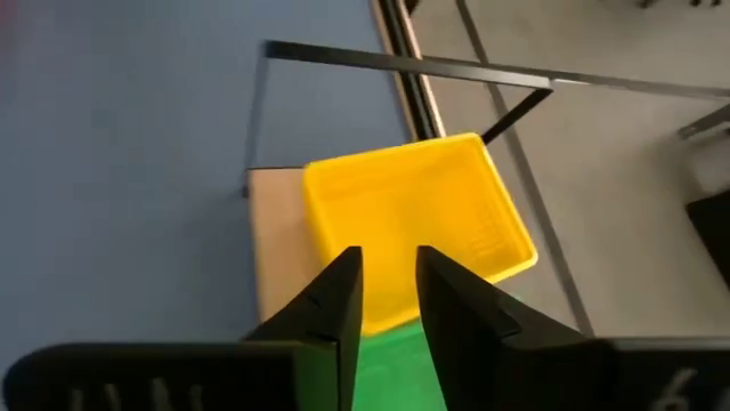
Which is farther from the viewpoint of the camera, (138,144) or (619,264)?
(619,264)

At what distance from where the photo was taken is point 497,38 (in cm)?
193.8

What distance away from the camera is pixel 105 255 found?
0.903 feet

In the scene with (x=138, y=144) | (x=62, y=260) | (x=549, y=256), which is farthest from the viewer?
(x=549, y=256)

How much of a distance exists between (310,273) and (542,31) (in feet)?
7.75

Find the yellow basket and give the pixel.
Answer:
(416, 217)

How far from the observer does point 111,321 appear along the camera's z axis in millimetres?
262

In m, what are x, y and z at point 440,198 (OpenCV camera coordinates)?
(0.068, -0.006, 0.322)

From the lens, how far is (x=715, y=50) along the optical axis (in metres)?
2.71

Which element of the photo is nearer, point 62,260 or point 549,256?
point 62,260

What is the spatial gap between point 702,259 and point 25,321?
2502mm

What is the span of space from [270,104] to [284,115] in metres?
0.02

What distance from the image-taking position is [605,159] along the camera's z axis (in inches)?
73.07

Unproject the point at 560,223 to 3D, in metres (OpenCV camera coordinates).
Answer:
(0.855, 0.076, 1.588)

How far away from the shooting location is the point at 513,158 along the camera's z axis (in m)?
1.63

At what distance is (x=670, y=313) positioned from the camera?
162.2 centimetres

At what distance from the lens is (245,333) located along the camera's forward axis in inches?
11.39

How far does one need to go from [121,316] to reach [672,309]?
2.10 meters
